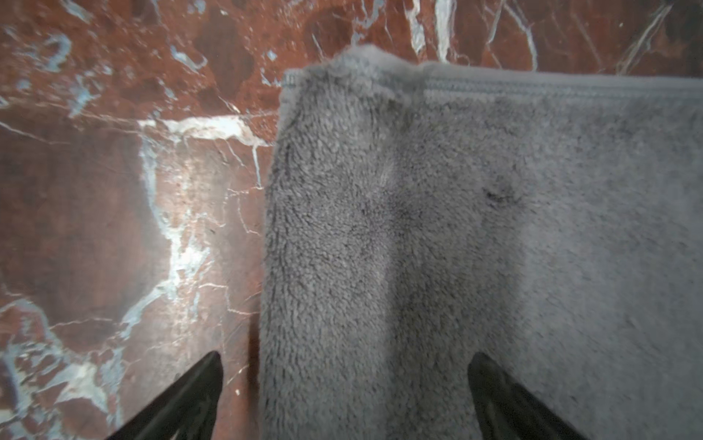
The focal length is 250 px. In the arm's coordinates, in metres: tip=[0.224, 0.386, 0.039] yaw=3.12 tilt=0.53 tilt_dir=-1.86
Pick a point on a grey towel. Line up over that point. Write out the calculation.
Grey towel: at (484, 208)
Spot straight below the gripper: (333, 343)
Error right in the image ≈ 0.074 m
Error up in the image ≈ 0.057 m
Image right, in the arm's axes = (cos(yaw), sin(yaw)) = (cos(3.12), sin(3.12)) = (-1.000, 0.022)
Image up, in the arm's axes = (-sin(yaw), cos(yaw)) = (-0.022, -1.000)
Move = error right · image right + error up · image up = 0.074 · (-1.000, 0.022) + 0.057 · (-0.022, -1.000) = (-0.075, -0.055) m
New position = tip + move = (0.224, 0.386) + (-0.075, -0.055) = (0.149, 0.331) m
Length of the move = √((-0.075)² + (-0.055)²) = 0.093 m
Lined up already (within 0.02 m)? 0.093 ≥ 0.02, so no
